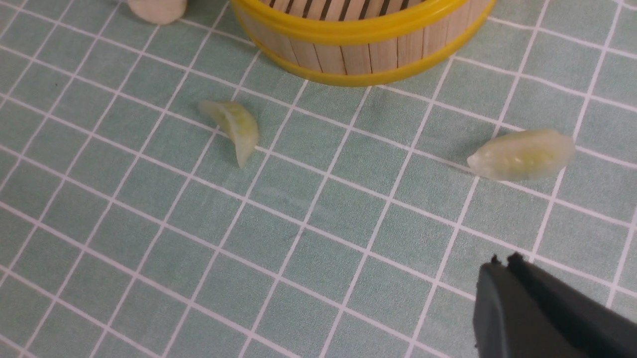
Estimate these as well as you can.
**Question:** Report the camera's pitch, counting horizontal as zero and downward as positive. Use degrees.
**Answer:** 69

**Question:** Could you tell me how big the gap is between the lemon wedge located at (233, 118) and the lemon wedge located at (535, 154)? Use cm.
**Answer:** 15.0

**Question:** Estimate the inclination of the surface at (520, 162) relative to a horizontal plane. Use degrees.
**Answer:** 49

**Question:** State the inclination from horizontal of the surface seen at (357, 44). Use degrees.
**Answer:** 90

